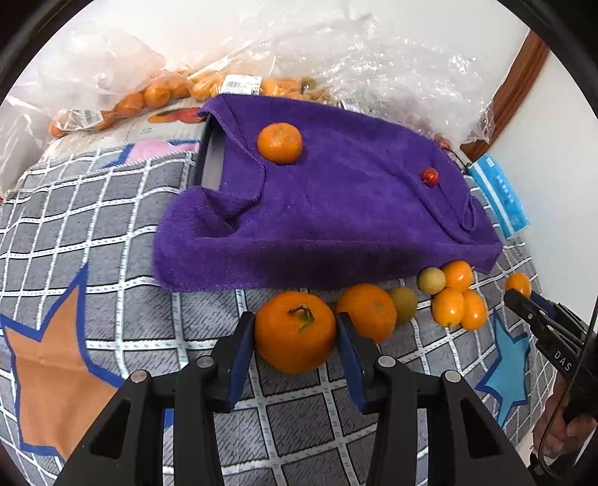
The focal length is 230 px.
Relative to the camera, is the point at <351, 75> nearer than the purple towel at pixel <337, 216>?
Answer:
Nope
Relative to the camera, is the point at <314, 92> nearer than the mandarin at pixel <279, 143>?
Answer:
Nope
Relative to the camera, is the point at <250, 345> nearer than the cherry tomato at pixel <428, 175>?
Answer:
Yep
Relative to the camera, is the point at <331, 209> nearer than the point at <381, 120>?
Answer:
Yep
